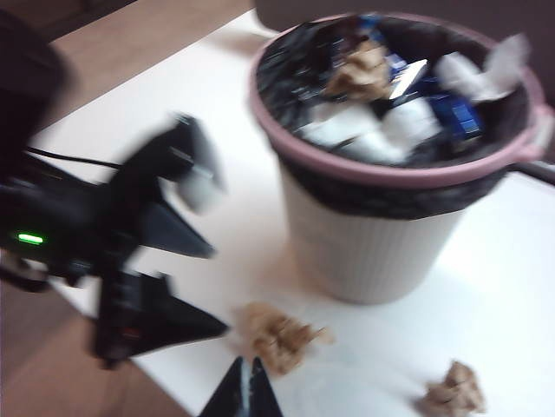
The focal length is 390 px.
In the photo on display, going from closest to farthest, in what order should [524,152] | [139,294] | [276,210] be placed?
[139,294] → [524,152] → [276,210]

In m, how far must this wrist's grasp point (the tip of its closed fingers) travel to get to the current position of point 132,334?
0.169

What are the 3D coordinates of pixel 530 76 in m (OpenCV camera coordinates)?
(0.214, -0.113, 0.342)

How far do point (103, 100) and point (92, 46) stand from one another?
2.087 m

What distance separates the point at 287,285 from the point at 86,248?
0.313 m

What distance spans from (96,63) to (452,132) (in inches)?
99.76

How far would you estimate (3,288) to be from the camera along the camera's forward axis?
1.405 meters

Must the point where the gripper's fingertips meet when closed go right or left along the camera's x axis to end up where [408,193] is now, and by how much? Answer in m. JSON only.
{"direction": "right", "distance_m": 0.099}

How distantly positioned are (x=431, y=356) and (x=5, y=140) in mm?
440

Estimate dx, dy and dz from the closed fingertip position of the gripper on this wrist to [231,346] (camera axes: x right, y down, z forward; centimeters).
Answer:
(-5.1, 12.5, 36.7)

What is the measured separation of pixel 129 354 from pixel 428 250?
0.285 m

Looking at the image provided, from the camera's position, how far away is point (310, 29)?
41.1 cm

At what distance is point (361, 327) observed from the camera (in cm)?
47.0

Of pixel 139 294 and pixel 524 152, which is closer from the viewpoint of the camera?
pixel 139 294

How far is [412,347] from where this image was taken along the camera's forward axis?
1.481 ft

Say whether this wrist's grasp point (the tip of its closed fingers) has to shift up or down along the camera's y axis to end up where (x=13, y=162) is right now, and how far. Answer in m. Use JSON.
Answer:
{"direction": "up", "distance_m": 0.061}

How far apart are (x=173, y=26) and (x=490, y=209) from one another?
262.3 centimetres

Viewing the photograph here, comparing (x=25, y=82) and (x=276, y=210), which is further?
(x=276, y=210)

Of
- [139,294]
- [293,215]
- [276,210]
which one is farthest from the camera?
[276,210]

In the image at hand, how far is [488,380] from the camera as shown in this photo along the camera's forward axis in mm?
424

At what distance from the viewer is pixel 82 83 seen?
2.246m

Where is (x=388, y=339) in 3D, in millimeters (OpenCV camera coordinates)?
(122, 153, 459)

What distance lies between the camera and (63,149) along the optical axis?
710 millimetres

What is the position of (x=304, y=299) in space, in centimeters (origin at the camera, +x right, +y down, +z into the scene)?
(2.8, 11.6, 49.6)

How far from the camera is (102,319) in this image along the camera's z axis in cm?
21.1

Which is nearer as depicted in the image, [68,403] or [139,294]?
[139,294]

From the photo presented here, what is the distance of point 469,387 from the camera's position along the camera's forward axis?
0.387 metres
